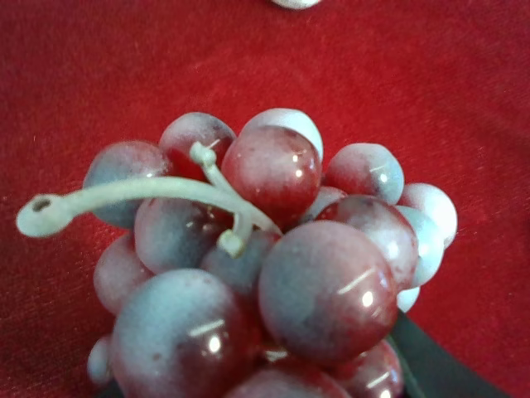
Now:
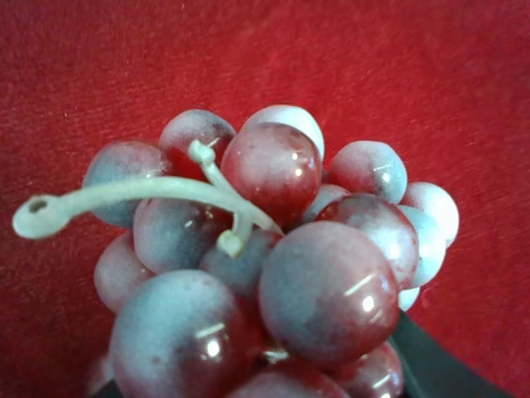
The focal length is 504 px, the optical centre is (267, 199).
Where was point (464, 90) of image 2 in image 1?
[391, 111]
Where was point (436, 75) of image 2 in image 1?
[365, 99]
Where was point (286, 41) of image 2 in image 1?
[230, 73]
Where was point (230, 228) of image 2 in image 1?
moved
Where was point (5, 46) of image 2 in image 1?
out of view
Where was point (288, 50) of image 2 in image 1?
[232, 80]
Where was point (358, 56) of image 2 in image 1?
[295, 84]
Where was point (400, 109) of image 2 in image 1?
[333, 129]
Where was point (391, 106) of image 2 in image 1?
[325, 126]
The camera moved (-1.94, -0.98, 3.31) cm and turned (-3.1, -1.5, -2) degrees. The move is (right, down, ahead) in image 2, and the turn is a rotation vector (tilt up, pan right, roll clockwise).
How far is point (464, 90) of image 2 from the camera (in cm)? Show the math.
Same point in image 1: (391, 111)
Lens distortion: small
Corrected for the turn = (391, 111) rotated by (3.1, 1.5, 2) degrees = (410, 87)
Disparity in x = 410 - 464 = -54 px
Pixels from centre = 410 - 267 = 143 px
Depth = (focal length * move right - pixels from centre * move ahead) / disparity = (504 * (-1.94) - 143 * 3.31) / (-54) = (-977.76 - 473.33) / (-54) = -1451.09 / (-54) = 26.9 cm
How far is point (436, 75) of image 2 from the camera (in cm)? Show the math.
Same point in image 1: (365, 99)
Lens distortion: small
Corrected for the turn = (365, 99) rotated by (3.1, 1.5, 2) degrees = (384, 73)
Disparity in x = 384 - 436 = -52 px
Pixels from centre = 384 - 267 = 117 px
Depth = (focal length * move right - pixels from centre * move ahead) / disparity = (504 * (-1.94) - 117 * 3.31) / (-52) = (-977.76 - 387.27) / (-52) = -1365.03 / (-52) = 26.3 cm
